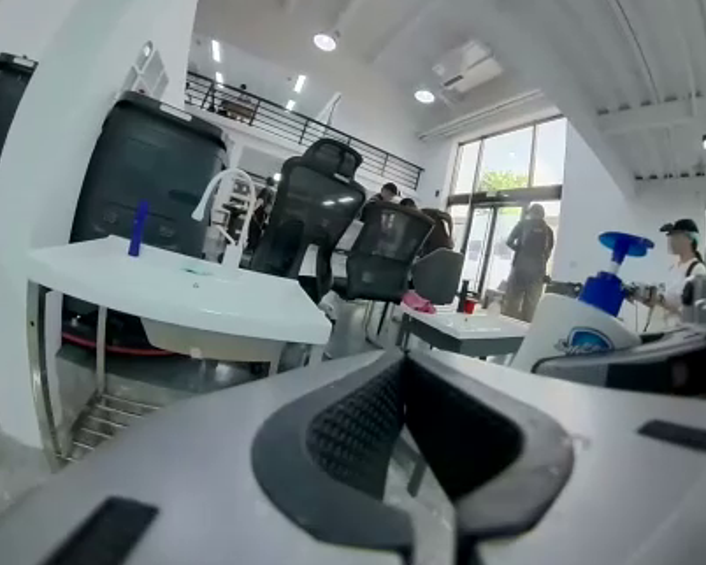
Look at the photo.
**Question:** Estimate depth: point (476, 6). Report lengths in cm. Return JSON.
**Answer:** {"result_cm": 97.9}

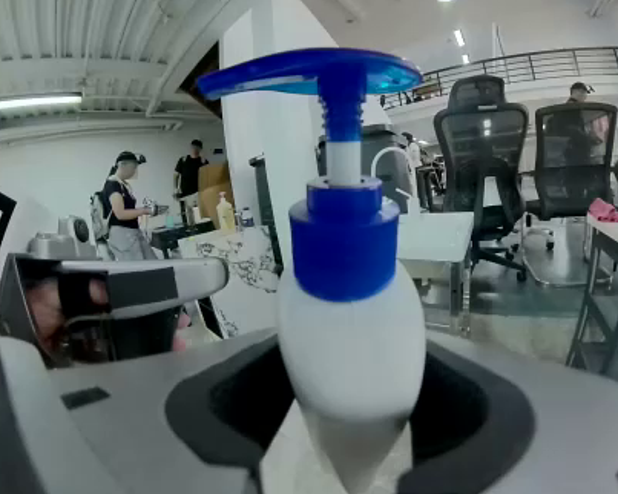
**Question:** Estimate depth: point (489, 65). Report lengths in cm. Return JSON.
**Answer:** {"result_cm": 353.6}

